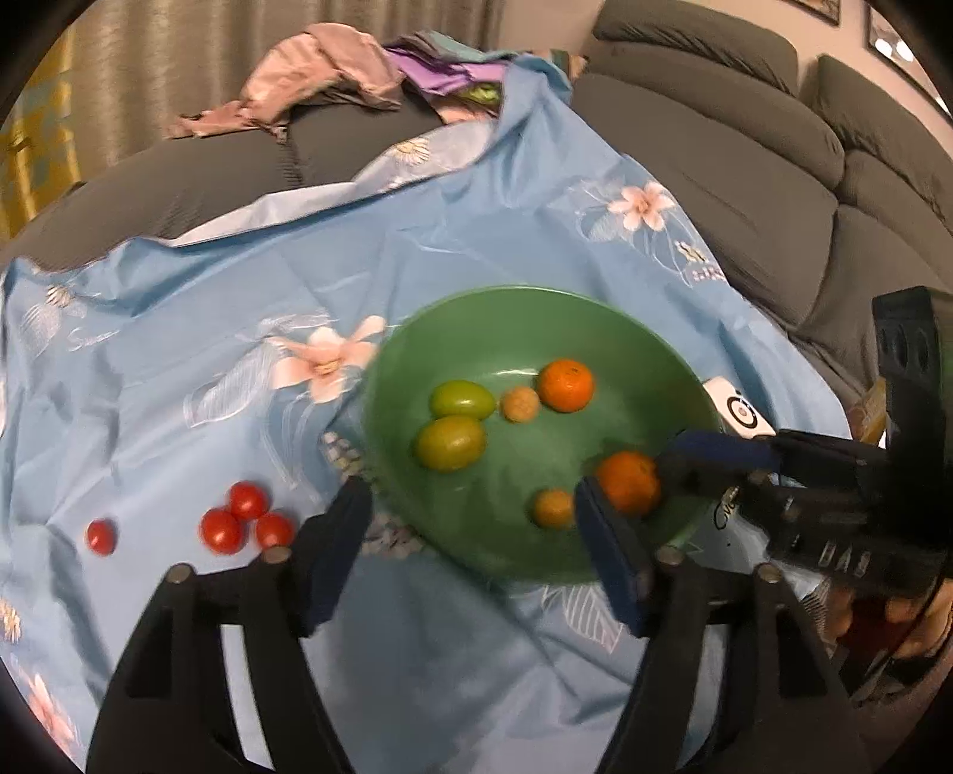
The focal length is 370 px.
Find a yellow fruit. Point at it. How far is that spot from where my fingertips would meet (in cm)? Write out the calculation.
Where the fingertips would meet: pixel (477, 484), depth ≈ 13.1 cm
Yellow fruit: pixel (521, 404), depth ≈ 26.3 cm
Ahead = object depth - fingertip depth = 26.3 - 13.1 = 13.2 cm
Right of the fingertips ≈ 3.1 cm
Down from the fingertips ≈ -2.4 cm
Straight-line distance = √(ahead² + right² + down²) = √(13.2² + 3.1² + (-2.4)²) = 13.8 cm
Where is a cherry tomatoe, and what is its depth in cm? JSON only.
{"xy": [246, 498], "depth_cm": 19.1}
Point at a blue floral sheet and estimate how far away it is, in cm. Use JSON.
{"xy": [164, 374], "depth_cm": 25.8}
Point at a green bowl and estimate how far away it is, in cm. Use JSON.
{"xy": [494, 337], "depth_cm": 27.5}
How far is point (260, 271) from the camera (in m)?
0.379
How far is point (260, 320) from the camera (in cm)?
32.0
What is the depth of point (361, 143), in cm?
45.8
